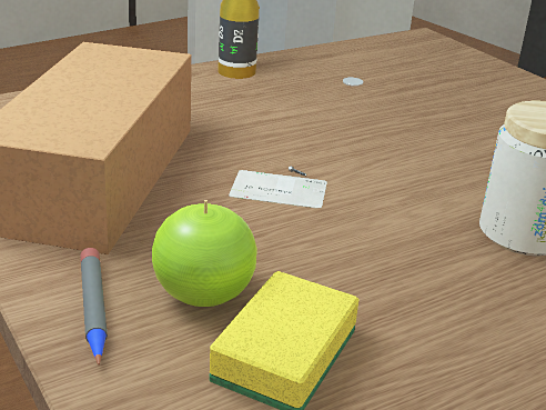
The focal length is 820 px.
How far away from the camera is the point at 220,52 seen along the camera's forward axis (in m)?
1.006

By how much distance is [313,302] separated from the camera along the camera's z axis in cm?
56.8

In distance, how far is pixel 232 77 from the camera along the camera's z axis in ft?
3.311

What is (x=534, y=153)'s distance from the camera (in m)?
0.648

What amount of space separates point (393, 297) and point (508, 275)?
106mm

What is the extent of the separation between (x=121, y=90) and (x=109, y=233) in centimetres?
15.1

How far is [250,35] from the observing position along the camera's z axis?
3.237 feet

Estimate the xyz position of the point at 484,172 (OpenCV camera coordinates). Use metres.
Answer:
(0.211, -0.032, 0.825)

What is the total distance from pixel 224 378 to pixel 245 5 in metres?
0.563

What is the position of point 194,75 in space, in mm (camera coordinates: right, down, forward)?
(-98, -162, 1013)

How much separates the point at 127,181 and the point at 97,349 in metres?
0.178

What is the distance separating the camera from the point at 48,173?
2.058 feet

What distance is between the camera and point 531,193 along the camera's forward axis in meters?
0.662

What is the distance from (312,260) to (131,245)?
0.490 ft

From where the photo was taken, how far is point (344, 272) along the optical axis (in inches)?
25.80

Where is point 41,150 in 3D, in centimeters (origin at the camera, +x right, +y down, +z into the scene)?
(-17.8, -4.2, 61.9)

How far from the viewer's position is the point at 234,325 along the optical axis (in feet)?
1.773

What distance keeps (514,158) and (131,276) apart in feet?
1.043
